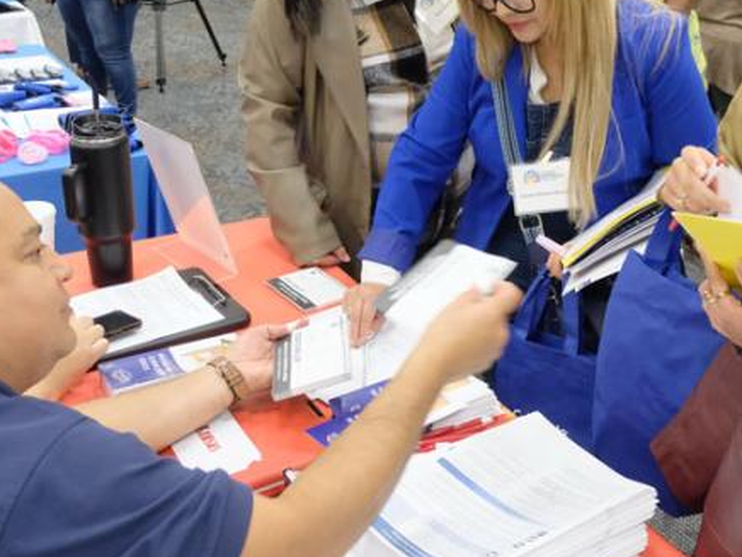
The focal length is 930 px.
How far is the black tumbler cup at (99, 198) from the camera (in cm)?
167.0
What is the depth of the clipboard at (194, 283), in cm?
157.3
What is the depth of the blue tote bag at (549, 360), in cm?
155.4
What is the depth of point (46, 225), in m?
1.76
